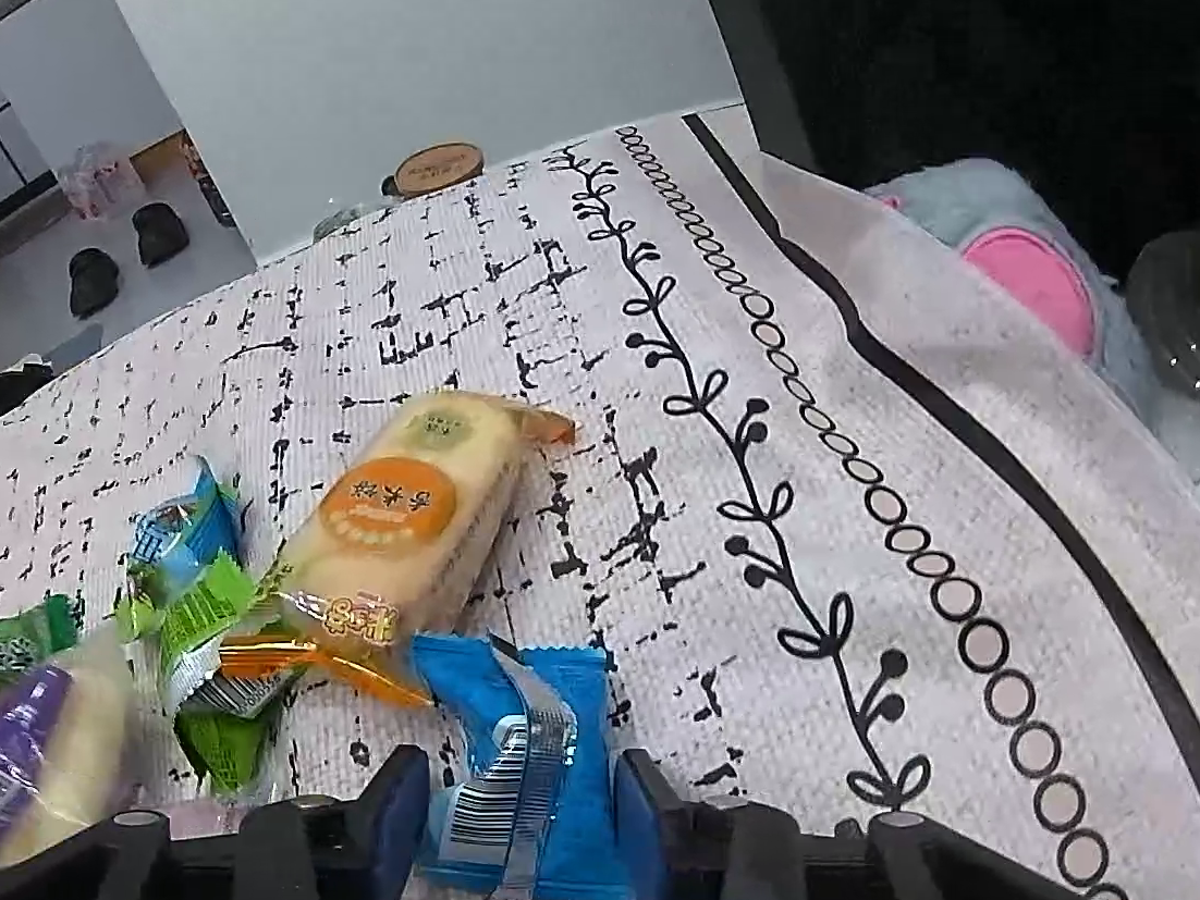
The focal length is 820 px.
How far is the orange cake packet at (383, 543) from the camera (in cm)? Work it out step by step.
Real size ≈ 4.1 cm
Endpoints: (317, 507), (470, 590)
Size in pixels = √((470 - 317)² + (590 - 507)²) = 174 px
Distance = focal length × real size / size in pixels = 820 × 4.1 / 174 = 19.3 cm
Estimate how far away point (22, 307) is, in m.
1.817
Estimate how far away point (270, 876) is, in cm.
7.6
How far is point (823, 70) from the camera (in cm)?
18.8
